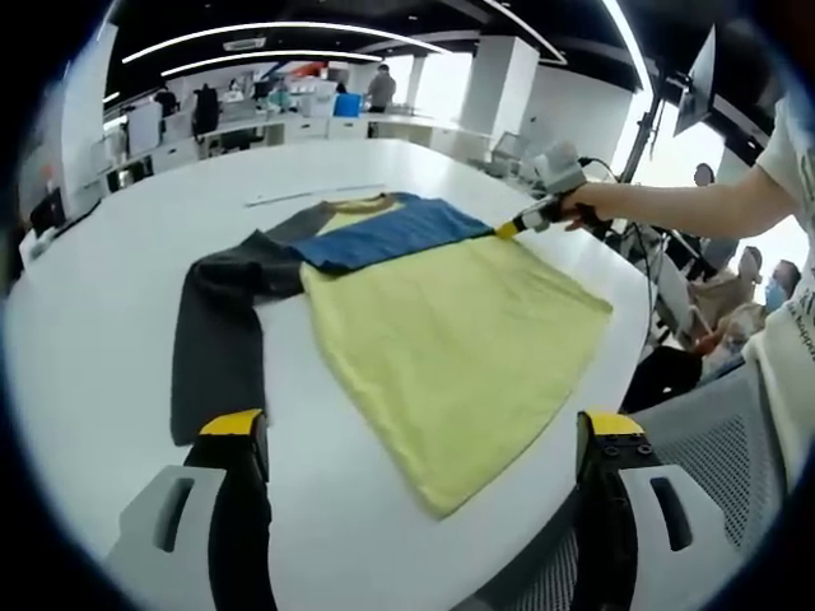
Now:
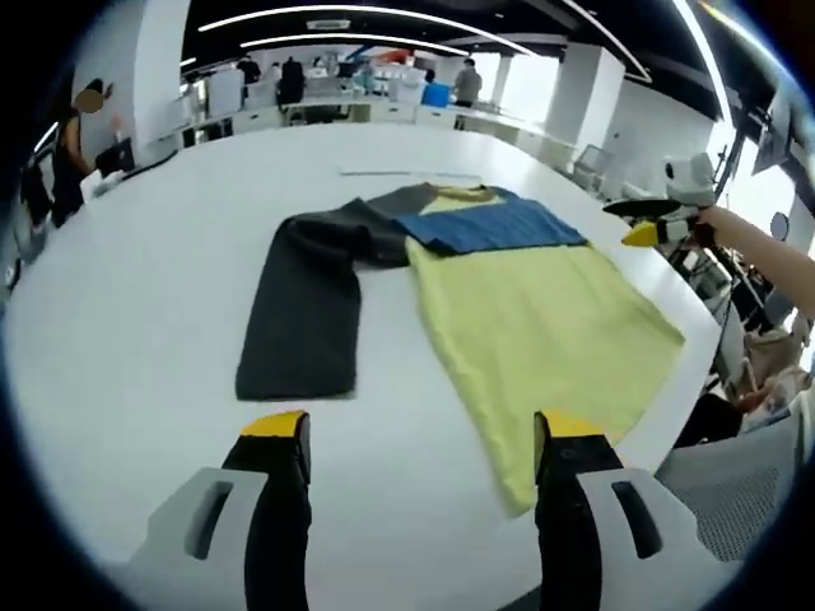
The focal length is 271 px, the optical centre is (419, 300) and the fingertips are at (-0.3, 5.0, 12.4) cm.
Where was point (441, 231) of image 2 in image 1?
[334, 250]
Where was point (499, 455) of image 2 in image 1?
[409, 465]
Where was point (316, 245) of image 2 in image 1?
[217, 286]
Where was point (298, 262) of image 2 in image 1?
[205, 306]
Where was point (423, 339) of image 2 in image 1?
[320, 363]
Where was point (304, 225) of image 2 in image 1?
[206, 270]
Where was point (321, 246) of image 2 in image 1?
[221, 287]
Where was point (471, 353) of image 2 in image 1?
[368, 369]
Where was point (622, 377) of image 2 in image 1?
[540, 361]
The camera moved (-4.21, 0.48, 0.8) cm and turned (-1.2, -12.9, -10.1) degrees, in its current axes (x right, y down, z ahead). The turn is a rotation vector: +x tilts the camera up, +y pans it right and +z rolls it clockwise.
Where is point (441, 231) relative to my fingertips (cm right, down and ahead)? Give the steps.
Match in image 1: (334, 250)
Lens distortion: too large to triangulate
Estimated depth ≈ 31.8 cm
Right of the camera ≈ 2.6 cm
Down from the camera ≈ -8.4 cm
Offset = (right, down, depth) - fingertips = (2.6, -8.4, 31.8) - (-0.3, 5.0, 12.4) = (2.9, -13.4, 19.4) cm
Would closing now pinch that exact spot? no
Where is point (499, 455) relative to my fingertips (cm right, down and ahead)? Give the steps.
Match in image 1: (409, 465)
Lens distortion: too large to triangulate
Estimated depth ≈ 15.0 cm
Right of the camera ≈ 5.3 cm
Down from the camera ≈ 10.1 cm
Offset = (right, down, depth) - fingertips = (5.3, 10.1, 15.0) - (-0.3, 5.0, 12.4) = (5.6, 5.1, 2.6) cm
Would closing now pinch that exact spot? no
